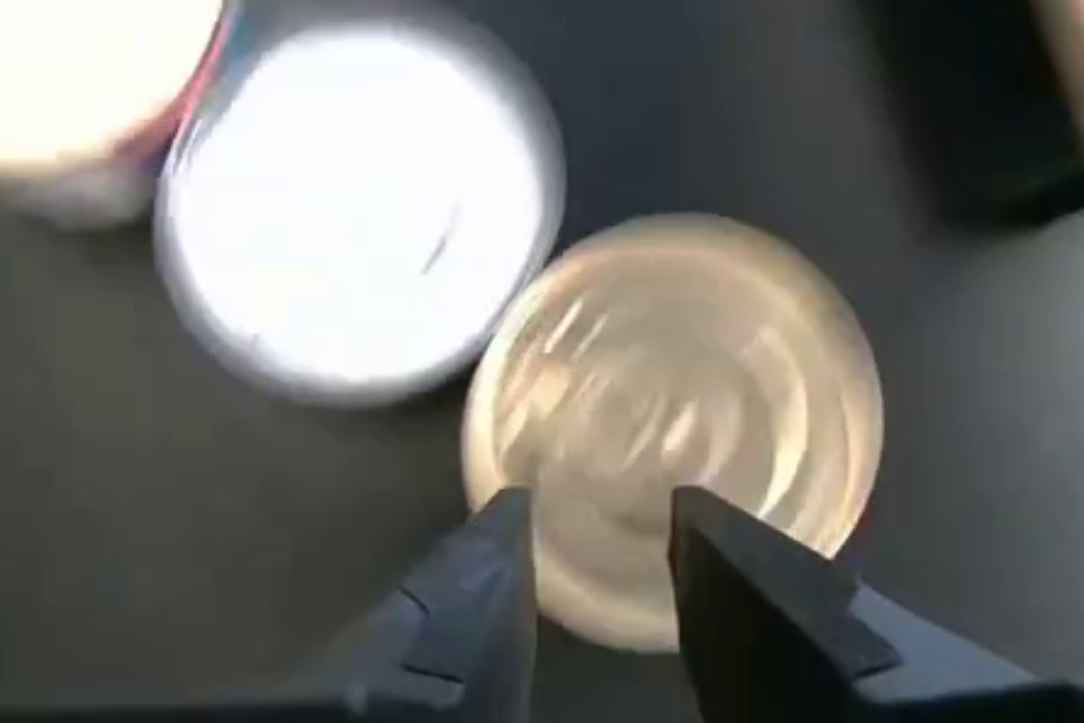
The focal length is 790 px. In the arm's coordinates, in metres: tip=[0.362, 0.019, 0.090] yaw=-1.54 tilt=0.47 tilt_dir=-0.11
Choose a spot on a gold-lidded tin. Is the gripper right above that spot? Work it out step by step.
Gold-lidded tin: pixel (683, 419)
Spot straight below the gripper: (579, 507)
Offset right in the picture ≈ 0.020 m
Offset up in the picture ≈ 0.016 m
Picture right, in the arm's axes = (cos(yaw), sin(yaw)) = (cos(-1.54), sin(-1.54)) = (0.031, -1.000)
Picture up, in the arm's axes = (-sin(yaw), cos(yaw)) = (1.000, 0.031)
Move = offset right · picture right + offset up · picture up = 0.020 · (0.031, -1.000) + 0.016 · (1.000, 0.031) = (0.017, -0.020) m
New position = tip + move = (0.362, 0.019) + (0.017, -0.020) = (0.379, -0.001) m
Length of the move = √(0.017² + (-0.020)²) = 0.026 m
Lined up (within 0.02 m)? 0.026 ≥ 0.02, so no
